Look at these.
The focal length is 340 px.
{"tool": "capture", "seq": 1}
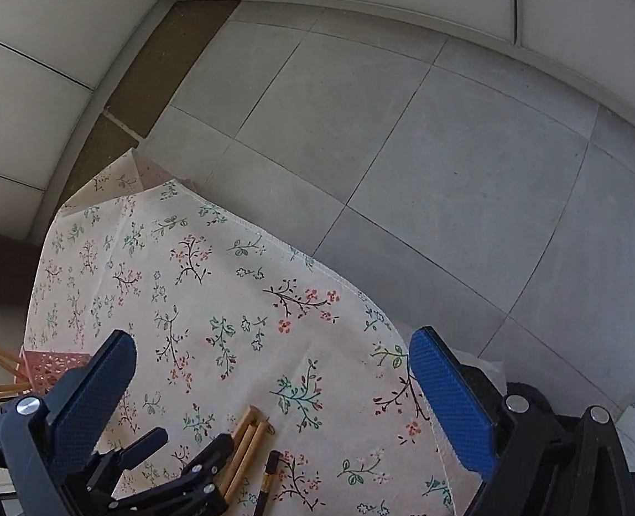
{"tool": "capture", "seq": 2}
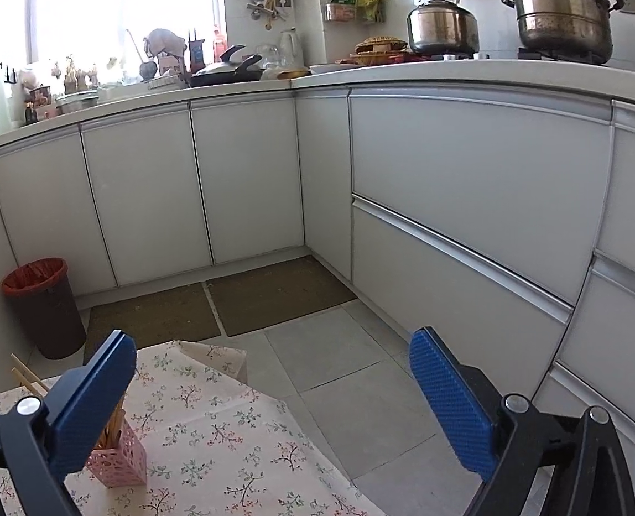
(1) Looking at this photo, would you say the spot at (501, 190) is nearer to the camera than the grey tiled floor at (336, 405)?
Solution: Yes.
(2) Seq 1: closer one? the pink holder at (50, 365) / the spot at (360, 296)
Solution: spot at (360, 296)
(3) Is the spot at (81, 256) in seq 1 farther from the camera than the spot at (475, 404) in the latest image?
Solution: Yes.
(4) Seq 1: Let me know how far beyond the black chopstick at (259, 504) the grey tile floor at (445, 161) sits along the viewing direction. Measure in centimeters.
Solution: 24.4
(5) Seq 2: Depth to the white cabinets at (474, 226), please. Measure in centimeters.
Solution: 63.4
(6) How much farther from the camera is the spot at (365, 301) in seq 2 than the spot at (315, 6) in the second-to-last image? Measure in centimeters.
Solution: 57.5
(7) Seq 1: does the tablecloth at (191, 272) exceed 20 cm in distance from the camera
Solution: Yes.
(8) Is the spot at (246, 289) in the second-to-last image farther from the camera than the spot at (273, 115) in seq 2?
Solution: No.
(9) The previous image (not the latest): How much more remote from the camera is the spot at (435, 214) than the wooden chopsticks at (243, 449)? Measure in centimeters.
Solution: 23.0
